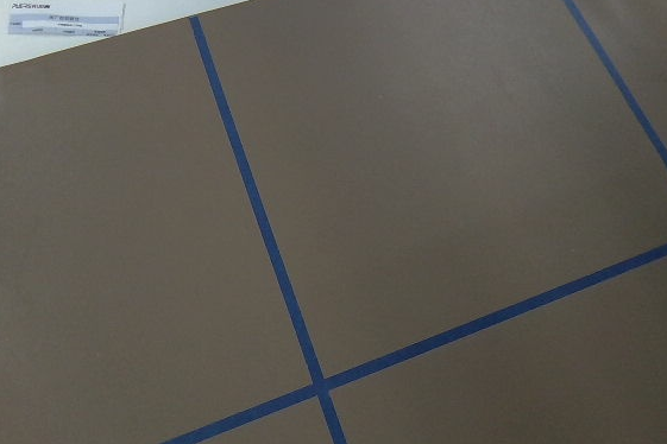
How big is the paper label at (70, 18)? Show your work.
True span: about 13.9 cm
Opposite edges: (10, 17), (121, 20)
Apparent span = sqrt((121 - 10)^2 + (20 - 17)^2) = 111 px
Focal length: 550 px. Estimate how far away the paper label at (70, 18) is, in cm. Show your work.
Depth = focal length * true span / apparent span = 550 * 13.9 / 111 = 68.9 cm
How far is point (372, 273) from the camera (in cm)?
50.5
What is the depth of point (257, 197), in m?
0.525
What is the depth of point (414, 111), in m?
0.564
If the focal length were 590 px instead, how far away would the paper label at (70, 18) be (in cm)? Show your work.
Depth = focal length * true span / apparent span = 590 * 13.9 / 111 = 73.9 cm
